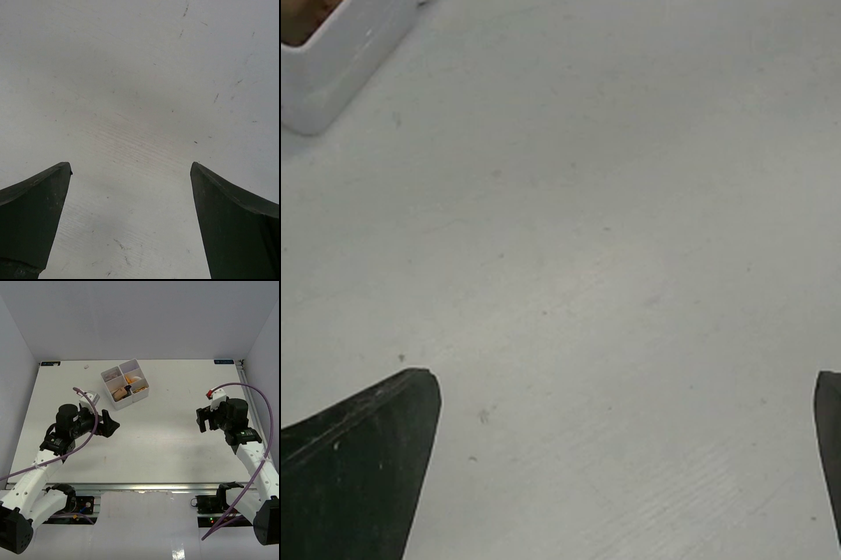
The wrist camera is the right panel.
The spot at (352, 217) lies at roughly 335 mm from the camera.
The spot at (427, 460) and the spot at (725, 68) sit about 334 mm from each other.
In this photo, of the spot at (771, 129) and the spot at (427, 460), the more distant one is the spot at (771, 129).
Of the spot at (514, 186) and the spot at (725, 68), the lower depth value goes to the spot at (514, 186).
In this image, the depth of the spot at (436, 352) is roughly 325 mm.
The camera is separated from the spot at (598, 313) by 347 mm.
